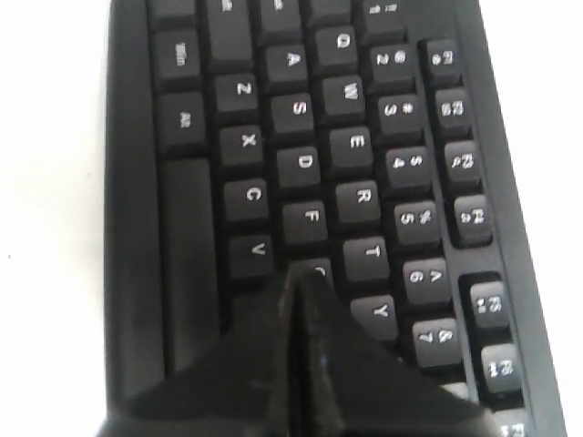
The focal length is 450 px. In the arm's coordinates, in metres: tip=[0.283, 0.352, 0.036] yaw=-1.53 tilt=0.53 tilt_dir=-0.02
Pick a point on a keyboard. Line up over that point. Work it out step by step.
Keyboard: at (298, 136)
Where the gripper would land: (291, 317)
Error right in the picture: about 0.002 m
Error up in the picture: about 0.062 m
Picture right, in the arm's axes = (cos(yaw), sin(yaw)) = (cos(-1.53), sin(-1.53)) = (0.041, -0.999)
Picture up, in the arm's axes = (-sin(yaw), cos(yaw)) = (0.999, 0.041)
Move = error right * picture right + error up * picture up = 0.002 * (0.041, -0.999) + 0.062 * (0.999, 0.041) = (0.062, 0.001) m
Target = tip + move = (0.283, 0.352) + (0.062, 0.001) = (0.345, 0.353) m
Length of the move = sqrt(0.062^2 + 0.001^2) = 0.062 m
Lined up to begin with (within 0.02 m)? 0.062 >= 0.02, so no
